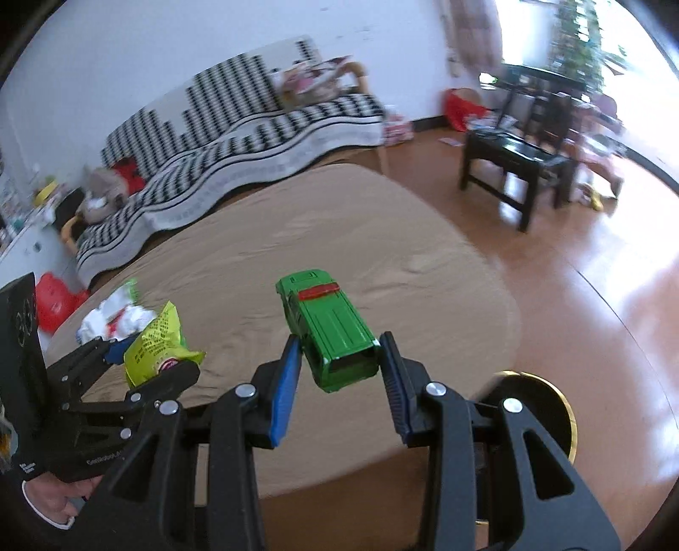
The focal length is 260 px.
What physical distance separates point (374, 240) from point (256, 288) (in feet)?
0.536

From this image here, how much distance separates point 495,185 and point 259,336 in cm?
131.5

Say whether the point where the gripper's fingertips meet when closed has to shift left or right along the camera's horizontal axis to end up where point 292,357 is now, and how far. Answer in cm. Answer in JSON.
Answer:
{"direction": "left", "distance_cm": 2.1}

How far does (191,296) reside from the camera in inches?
13.68

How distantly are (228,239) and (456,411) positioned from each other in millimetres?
442

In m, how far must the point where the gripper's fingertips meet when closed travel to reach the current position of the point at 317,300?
0.028

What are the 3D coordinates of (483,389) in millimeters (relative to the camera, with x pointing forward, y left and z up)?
(176, -117, -91)

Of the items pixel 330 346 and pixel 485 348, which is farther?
pixel 485 348

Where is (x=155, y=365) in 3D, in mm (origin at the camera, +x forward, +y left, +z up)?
(127, 117, -56)

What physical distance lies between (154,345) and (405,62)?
211.3cm

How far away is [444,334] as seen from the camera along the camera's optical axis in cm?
21.8

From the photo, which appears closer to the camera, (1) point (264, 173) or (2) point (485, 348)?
(2) point (485, 348)

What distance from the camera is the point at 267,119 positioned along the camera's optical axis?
1.176 meters

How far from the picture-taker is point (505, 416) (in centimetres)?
6.0

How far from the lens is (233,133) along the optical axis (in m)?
1.089

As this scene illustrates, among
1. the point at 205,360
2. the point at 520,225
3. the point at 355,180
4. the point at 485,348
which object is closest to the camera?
the point at 485,348

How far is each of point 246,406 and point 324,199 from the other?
15.62 inches

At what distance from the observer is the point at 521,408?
2.41 inches

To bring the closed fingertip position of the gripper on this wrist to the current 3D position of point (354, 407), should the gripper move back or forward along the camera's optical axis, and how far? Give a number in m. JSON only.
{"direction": "forward", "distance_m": 0.066}

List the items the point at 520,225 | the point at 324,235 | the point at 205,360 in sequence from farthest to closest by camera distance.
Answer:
the point at 520,225 > the point at 324,235 > the point at 205,360

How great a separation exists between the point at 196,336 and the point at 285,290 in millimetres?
220

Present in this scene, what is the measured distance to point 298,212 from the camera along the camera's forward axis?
0.419 m

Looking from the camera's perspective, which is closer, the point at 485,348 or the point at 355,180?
the point at 485,348

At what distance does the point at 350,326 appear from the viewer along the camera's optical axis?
11.7 cm

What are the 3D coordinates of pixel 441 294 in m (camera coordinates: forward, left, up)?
(0.248, -0.101, -0.017)

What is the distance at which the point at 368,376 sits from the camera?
0.387 ft

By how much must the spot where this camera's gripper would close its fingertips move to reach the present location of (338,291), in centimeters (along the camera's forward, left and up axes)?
(0.6, 0.2, 2.9)
